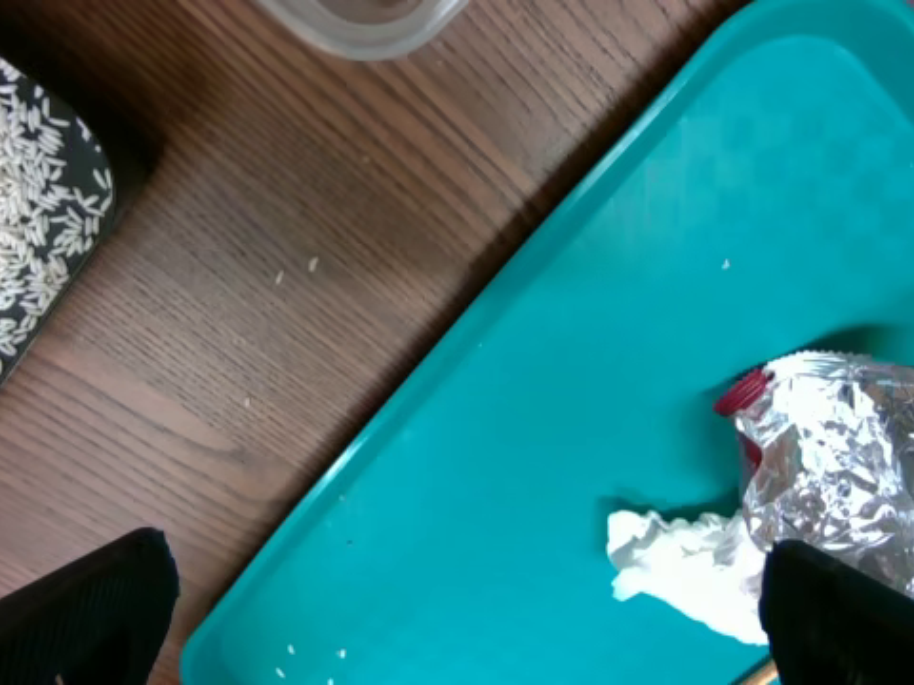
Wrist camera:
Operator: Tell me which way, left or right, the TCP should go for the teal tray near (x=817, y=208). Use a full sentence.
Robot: The teal tray near (x=817, y=208) lies to the gripper's right.
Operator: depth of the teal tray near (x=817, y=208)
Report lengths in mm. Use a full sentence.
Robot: The teal tray near (x=817, y=208) is at a depth of 227 mm.
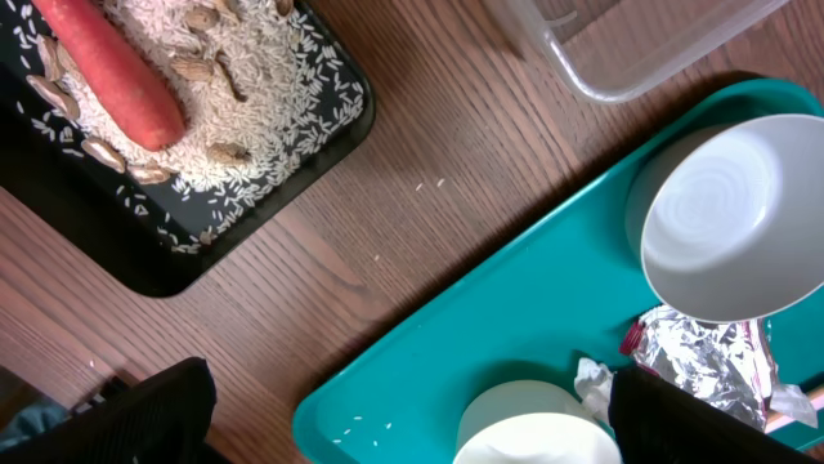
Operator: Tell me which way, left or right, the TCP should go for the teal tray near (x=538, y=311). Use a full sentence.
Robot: The teal tray near (x=538, y=311) lies to the gripper's right.
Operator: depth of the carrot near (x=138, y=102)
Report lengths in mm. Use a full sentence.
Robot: The carrot near (x=138, y=102) is at a depth of 210 mm.
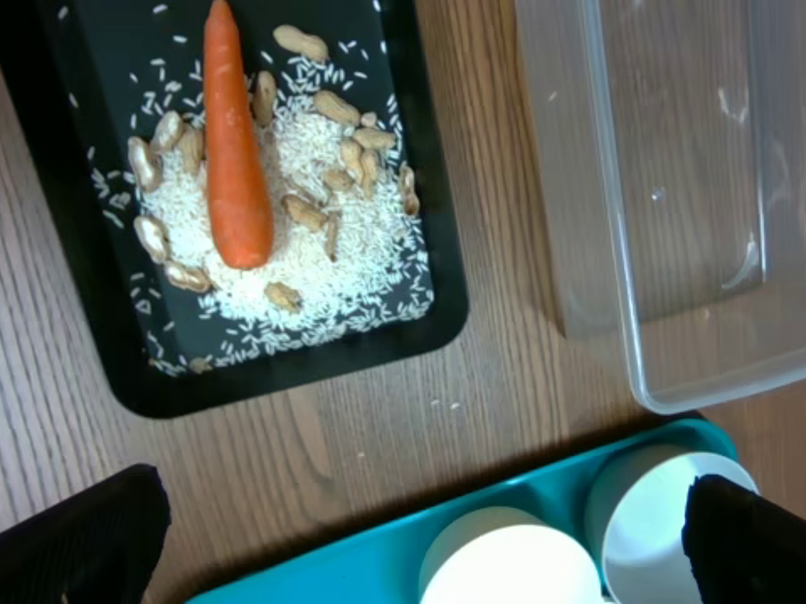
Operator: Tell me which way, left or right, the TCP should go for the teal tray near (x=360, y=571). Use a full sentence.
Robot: The teal tray near (x=360, y=571) lies to the gripper's left.
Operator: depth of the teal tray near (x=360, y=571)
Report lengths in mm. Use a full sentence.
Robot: The teal tray near (x=360, y=571) is at a depth of 351 mm.
